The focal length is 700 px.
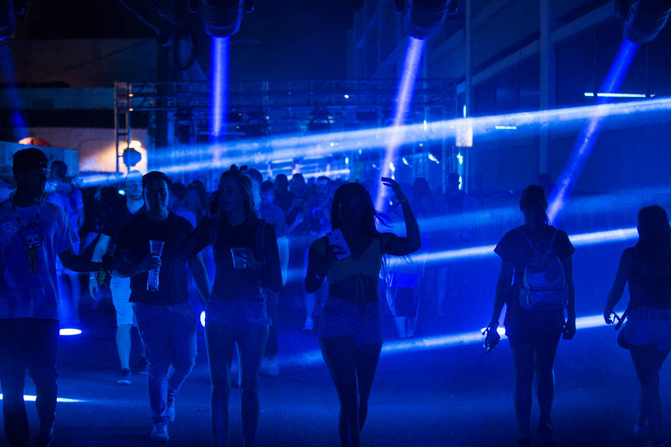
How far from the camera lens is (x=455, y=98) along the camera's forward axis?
20719 mm

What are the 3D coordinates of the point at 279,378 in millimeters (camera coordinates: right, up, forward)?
(-551, -1533, 6934)

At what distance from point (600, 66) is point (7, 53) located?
109 ft

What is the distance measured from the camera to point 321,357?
25.6ft

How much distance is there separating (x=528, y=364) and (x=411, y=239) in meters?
1.30

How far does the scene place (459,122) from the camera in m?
20.4

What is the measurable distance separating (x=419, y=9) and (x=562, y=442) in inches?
175

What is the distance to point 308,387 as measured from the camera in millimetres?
6641

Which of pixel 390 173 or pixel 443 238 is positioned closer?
pixel 443 238

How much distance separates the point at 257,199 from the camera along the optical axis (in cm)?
467

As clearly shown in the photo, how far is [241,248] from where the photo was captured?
4367 millimetres

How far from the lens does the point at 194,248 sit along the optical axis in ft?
14.9

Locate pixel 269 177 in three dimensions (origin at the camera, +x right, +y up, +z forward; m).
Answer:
(-3.02, 2.09, 32.12)

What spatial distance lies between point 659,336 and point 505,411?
5.18 ft

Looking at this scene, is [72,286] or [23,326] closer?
[23,326]

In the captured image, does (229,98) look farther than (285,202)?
Yes

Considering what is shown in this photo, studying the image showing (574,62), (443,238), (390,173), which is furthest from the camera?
(390,173)

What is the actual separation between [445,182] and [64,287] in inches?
512

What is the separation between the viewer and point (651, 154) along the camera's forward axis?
33.7ft

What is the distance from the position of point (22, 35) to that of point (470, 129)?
27.7 m

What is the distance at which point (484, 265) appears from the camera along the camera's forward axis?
504 inches

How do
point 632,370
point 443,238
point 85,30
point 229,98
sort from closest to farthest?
point 632,370, point 443,238, point 229,98, point 85,30

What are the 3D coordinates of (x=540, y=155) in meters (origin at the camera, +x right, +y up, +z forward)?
(4.25, 1.41, 14.59)
